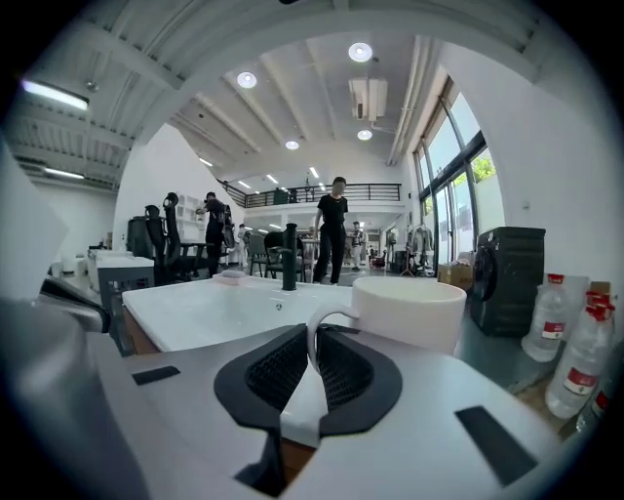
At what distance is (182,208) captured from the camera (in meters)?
2.693

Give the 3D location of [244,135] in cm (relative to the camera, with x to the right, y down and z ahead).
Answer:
(-297.7, -498.8, 499.5)

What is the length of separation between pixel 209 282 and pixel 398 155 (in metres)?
6.874

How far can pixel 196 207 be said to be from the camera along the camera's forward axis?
3.060 metres

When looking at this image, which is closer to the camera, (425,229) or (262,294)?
(262,294)

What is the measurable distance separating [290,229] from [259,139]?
7.496m

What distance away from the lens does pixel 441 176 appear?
2.698 metres

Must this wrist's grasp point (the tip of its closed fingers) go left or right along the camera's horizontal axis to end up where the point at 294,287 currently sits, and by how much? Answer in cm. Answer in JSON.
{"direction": "left", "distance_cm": 4.7}

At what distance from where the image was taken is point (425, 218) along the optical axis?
3912 mm

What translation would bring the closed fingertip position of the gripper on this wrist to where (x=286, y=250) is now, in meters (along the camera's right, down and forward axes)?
(-0.069, -0.056, 0.294)

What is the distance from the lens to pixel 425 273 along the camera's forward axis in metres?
3.328

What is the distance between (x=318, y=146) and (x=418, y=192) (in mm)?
4452

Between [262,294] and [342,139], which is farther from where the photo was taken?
[342,139]

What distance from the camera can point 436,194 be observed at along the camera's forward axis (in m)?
3.205

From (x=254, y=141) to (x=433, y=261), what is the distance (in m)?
8.243

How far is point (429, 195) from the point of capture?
3625 millimetres

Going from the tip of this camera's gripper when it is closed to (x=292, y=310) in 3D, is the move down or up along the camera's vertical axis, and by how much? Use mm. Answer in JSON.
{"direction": "down", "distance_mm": 80}

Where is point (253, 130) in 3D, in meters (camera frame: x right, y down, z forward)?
(-2.513, -5.104, 4.912)

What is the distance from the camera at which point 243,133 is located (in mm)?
4910

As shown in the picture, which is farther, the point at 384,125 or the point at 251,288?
the point at 384,125

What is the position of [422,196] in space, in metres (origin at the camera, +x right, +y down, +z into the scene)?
(3.468, -1.751, 3.910)

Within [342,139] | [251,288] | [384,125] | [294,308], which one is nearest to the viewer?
[294,308]

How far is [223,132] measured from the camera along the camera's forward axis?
4.643m

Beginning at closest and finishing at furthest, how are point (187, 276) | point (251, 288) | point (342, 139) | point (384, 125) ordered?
point (251, 288) < point (187, 276) < point (384, 125) < point (342, 139)

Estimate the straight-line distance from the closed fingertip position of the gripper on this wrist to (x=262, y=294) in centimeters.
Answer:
30.1

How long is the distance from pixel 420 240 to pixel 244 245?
522.8cm

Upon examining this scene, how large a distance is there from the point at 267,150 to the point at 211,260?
668.9cm
